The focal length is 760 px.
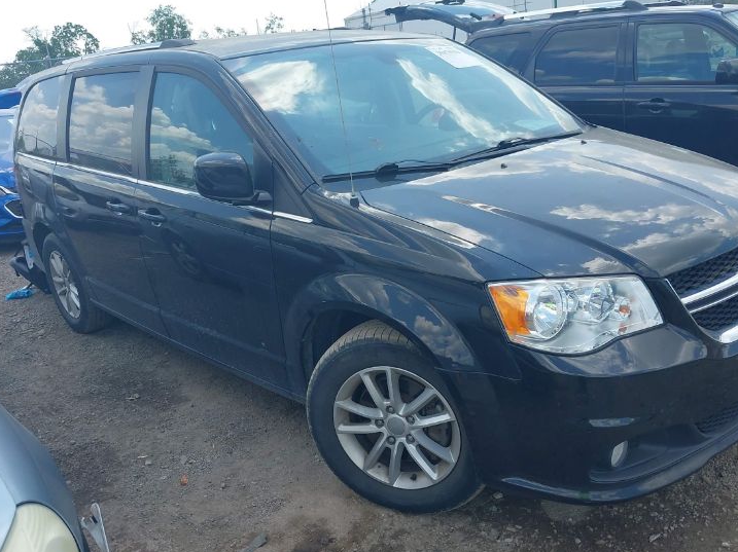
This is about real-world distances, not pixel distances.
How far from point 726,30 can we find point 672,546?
446cm

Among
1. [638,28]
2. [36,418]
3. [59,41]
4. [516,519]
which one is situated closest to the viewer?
[516,519]

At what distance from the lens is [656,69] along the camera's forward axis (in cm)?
612

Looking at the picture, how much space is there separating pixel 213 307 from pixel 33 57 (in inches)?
1012

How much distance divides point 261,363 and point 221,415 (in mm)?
722

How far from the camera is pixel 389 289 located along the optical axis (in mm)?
2737

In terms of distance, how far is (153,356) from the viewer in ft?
16.5

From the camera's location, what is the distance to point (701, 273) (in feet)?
8.51

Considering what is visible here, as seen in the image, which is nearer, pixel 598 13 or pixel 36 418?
pixel 36 418

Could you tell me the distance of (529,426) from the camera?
2498 millimetres

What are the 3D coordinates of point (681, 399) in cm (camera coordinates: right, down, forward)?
(103, 41, 247)

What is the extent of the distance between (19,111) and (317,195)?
3682 mm

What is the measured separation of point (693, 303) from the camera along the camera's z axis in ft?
8.28

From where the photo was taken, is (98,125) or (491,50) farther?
(491,50)

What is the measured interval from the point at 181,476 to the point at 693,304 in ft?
7.82

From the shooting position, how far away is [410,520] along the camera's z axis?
3.02 m

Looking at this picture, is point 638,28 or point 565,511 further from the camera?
point 638,28

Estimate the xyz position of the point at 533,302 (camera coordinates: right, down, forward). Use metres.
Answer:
(0.53, 0.09, 2.45)

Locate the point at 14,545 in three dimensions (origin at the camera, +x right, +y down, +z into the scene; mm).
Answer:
(-840, 640, 1799)

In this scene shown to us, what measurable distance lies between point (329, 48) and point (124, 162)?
50.6 inches

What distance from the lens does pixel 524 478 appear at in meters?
2.61

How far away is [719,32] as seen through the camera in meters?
5.77

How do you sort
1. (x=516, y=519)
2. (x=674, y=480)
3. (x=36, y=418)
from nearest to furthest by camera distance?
1. (x=674, y=480)
2. (x=516, y=519)
3. (x=36, y=418)
